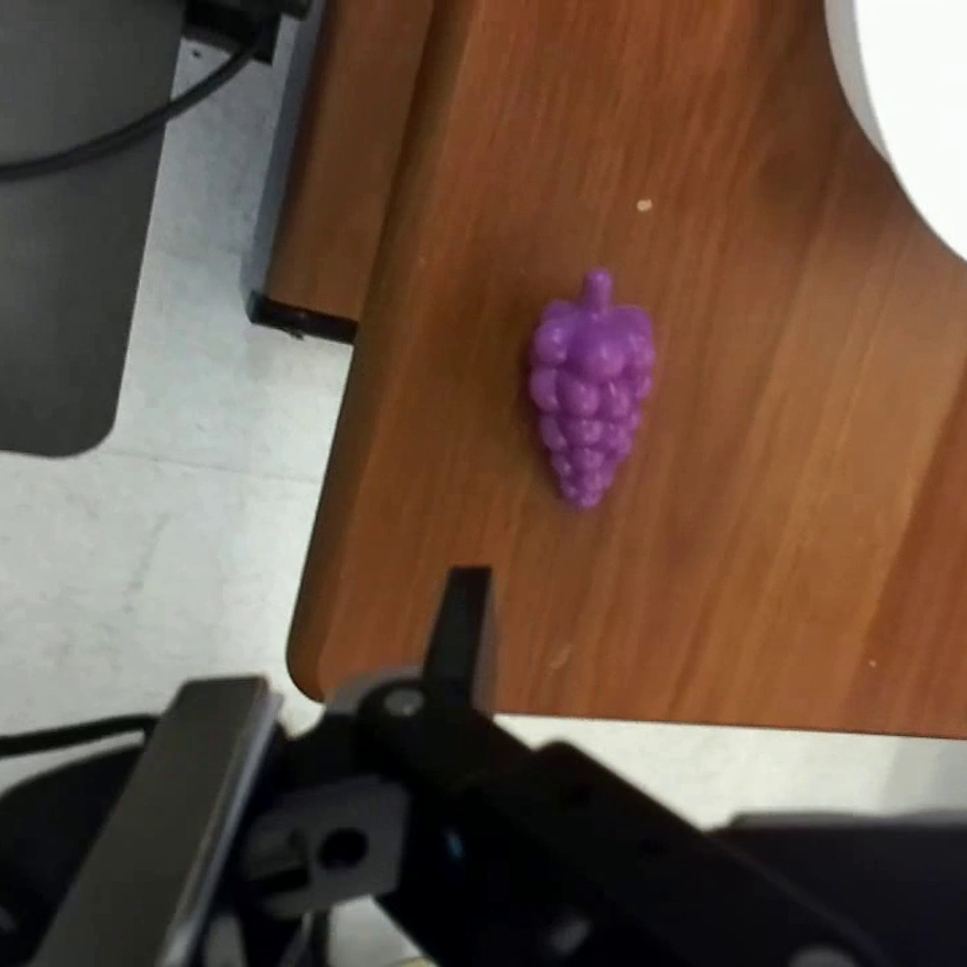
**Question:** Judging by the image, how wide do you think the bumpy purple berry-cluster toy is? Tell me briefly.
**Answer:** The width across the bumpy purple berry-cluster toy works out to 4.0 cm.

**Question:** Along the viewing direction, how far away is the bumpy purple berry-cluster toy? Tell me briefly.
**Answer:** Measured from the camera, the bumpy purple berry-cluster toy is 31.0 cm away.

